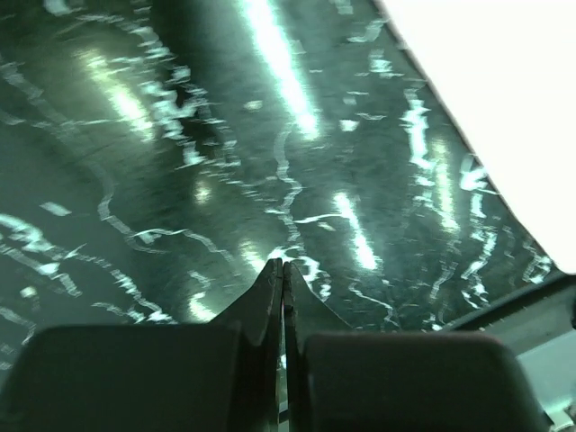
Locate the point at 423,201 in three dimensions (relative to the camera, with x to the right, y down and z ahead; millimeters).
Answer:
(85, -11, 221)

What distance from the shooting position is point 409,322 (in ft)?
1.046

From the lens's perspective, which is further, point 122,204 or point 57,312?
point 57,312

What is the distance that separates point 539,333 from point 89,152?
49.3cm

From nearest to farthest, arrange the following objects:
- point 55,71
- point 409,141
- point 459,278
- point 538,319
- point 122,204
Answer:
point 55,71 < point 122,204 < point 409,141 < point 459,278 < point 538,319

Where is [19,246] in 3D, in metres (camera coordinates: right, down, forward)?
(-0.130, 0.013, 0.167)

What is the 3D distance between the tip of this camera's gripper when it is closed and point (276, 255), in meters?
0.068

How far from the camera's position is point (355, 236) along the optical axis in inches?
8.88

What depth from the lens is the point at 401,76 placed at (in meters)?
0.164

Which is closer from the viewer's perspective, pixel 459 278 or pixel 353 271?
pixel 353 271

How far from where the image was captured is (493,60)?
171 millimetres

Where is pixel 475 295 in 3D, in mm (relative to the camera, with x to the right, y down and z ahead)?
(171, 70, 319)

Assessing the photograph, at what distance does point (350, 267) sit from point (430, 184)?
0.252ft

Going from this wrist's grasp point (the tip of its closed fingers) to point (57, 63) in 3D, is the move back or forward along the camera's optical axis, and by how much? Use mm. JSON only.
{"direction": "back", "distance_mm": 24}

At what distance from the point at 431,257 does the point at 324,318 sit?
0.658ft

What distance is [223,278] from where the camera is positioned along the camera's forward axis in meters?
0.218

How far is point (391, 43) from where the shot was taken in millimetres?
153

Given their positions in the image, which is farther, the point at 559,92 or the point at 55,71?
the point at 559,92

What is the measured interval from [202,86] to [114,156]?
49mm

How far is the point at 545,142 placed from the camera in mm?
217

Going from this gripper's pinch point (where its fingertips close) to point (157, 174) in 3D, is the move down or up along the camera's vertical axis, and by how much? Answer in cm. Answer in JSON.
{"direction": "up", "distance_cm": 4.0}

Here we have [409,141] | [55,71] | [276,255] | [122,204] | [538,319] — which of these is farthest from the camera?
[538,319]

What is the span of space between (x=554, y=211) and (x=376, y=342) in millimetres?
306

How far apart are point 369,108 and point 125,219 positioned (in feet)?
0.432

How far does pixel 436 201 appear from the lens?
0.736 feet

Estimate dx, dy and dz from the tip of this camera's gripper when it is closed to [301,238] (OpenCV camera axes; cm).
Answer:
(0.9, -0.7, 6.5)

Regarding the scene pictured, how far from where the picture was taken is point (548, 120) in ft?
0.675
